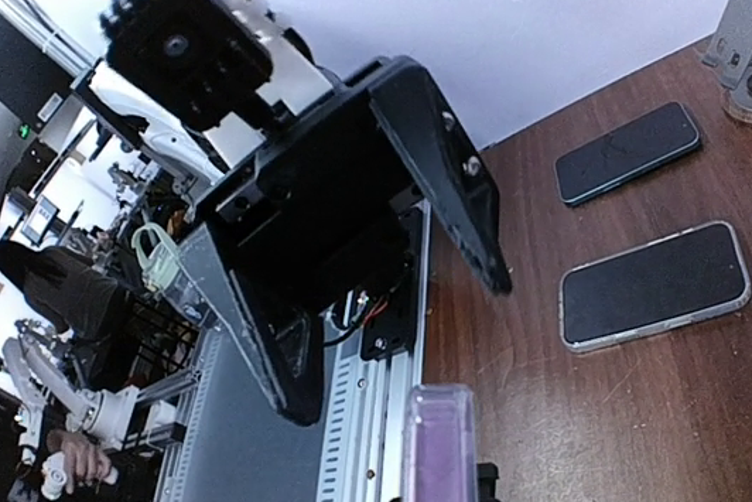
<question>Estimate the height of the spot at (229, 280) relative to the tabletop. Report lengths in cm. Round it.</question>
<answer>27</answer>
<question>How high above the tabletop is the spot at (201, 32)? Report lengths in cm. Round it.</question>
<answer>32</answer>
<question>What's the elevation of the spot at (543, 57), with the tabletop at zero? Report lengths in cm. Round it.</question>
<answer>4</answer>
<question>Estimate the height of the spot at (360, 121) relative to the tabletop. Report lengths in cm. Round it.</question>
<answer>26</answer>
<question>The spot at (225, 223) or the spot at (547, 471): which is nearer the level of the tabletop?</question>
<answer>spot at (547, 471)</answer>
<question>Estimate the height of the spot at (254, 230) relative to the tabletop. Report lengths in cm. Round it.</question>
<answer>26</answer>
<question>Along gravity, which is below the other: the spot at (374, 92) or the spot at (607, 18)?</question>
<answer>spot at (607, 18)</answer>
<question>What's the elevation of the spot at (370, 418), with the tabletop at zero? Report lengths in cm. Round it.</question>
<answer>0</answer>
